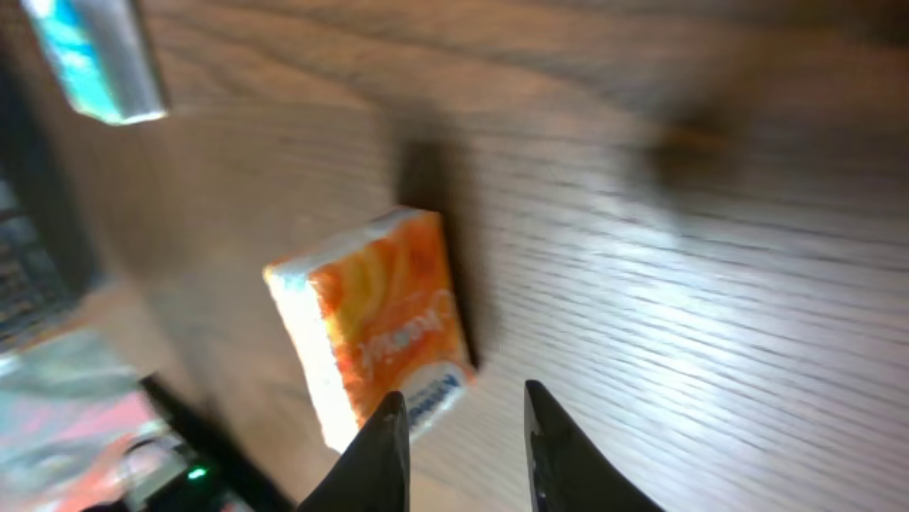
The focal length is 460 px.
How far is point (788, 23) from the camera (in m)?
0.082
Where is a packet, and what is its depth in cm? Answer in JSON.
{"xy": [361, 292], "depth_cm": 13.1}
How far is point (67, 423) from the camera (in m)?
0.923
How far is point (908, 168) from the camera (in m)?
0.081
